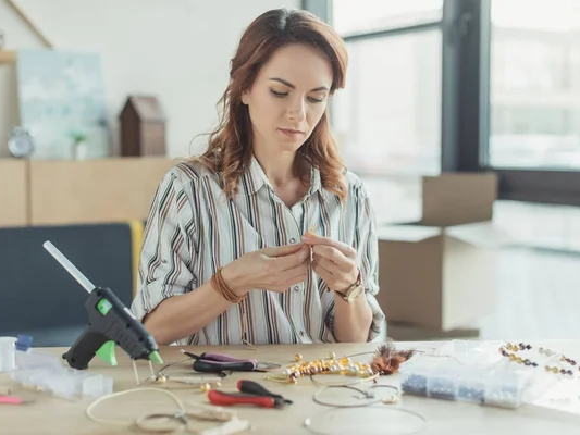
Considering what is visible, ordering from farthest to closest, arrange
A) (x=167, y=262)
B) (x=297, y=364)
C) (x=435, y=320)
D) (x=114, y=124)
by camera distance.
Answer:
(x=114, y=124) > (x=435, y=320) > (x=167, y=262) > (x=297, y=364)

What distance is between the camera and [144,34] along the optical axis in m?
3.76

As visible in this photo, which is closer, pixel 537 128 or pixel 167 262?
pixel 167 262

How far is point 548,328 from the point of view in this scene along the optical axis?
305cm

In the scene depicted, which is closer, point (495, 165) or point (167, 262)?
point (167, 262)

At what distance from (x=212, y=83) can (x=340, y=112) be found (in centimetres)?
64

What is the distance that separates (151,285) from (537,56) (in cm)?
187

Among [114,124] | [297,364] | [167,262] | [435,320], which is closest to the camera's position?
[297,364]

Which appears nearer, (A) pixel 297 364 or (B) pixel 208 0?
(A) pixel 297 364

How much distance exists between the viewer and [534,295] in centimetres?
312

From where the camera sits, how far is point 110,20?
367 cm

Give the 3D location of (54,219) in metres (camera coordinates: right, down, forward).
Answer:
(-0.95, 0.01, 3.30)

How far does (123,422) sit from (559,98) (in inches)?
88.2

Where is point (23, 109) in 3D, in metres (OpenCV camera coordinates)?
(-1.11, -0.45, 3.41)

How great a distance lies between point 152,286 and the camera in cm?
176

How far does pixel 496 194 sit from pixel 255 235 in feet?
4.96

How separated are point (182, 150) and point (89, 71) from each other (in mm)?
595

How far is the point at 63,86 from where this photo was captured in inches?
137

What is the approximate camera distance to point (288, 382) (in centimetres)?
137

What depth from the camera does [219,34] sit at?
13.0 feet

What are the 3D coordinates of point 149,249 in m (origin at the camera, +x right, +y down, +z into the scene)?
(-0.31, 0.07, 1.80)

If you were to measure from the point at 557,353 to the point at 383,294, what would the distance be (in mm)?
1427

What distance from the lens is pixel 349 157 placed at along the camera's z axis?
3.96m
